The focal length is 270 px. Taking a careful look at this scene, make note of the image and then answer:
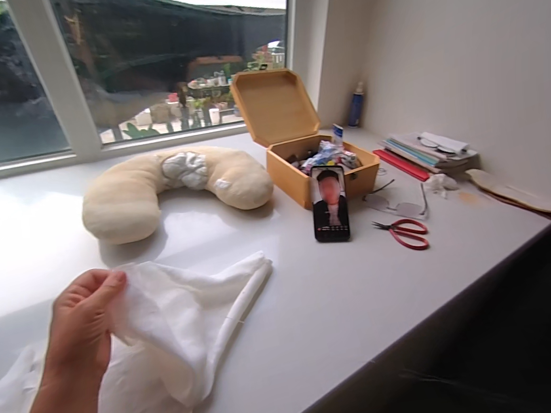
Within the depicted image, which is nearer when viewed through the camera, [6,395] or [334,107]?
[6,395]

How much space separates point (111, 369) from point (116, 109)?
1.146 meters

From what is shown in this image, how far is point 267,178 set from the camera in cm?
64.2

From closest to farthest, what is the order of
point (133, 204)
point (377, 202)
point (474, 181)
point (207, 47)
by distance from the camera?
point (133, 204)
point (377, 202)
point (474, 181)
point (207, 47)

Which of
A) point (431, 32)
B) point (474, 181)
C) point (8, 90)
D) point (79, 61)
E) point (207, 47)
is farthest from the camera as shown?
point (207, 47)

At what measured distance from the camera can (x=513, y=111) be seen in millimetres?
745

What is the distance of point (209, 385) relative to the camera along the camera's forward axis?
0.326 meters

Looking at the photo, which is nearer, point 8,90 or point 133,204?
point 133,204

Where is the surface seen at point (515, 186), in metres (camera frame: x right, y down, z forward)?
(0.682, -0.057, 0.758)

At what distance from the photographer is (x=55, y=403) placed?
0.779ft

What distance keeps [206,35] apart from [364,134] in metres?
1.154

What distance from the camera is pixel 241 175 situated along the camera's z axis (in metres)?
0.632

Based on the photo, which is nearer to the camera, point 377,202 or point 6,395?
point 6,395

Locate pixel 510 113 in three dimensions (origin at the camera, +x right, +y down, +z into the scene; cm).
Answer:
(66.2, -26.1, 74.9)

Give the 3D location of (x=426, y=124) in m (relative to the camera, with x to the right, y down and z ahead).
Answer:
(0.551, -0.300, 0.972)

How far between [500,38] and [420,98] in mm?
253

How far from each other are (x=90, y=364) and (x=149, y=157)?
0.515m

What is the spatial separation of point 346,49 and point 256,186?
84.4cm

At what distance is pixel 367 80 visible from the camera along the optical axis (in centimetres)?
109.2

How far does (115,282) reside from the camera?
320 mm

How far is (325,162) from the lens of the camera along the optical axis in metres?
0.755

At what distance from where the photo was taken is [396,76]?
39.83 inches

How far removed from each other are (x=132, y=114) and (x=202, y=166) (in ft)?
2.689
